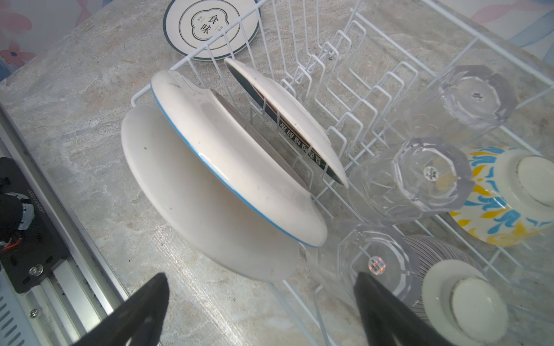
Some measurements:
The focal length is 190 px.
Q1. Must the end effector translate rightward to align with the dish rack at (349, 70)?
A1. Yes.

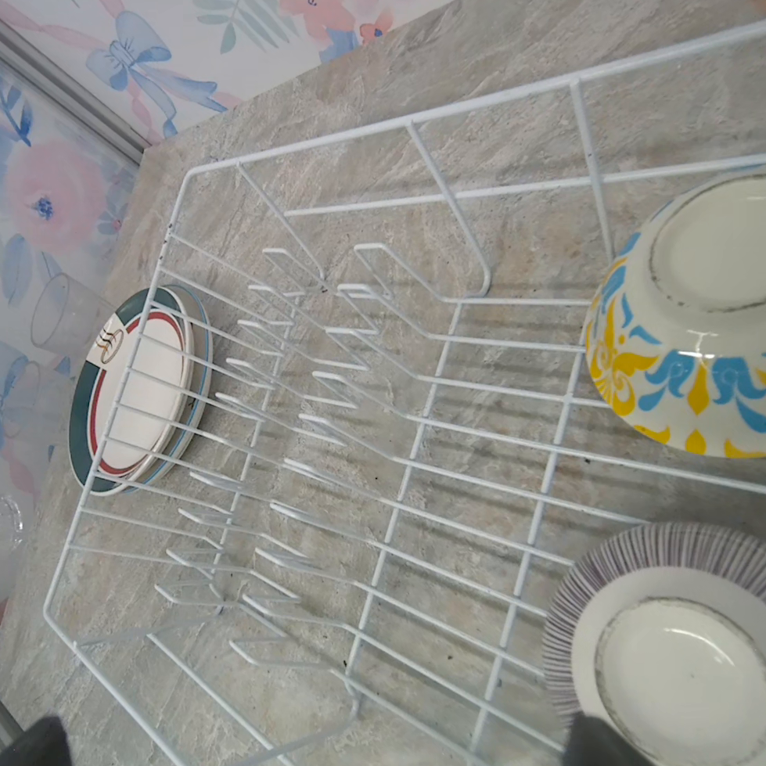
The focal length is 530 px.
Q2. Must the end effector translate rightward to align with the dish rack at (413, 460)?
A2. Yes.

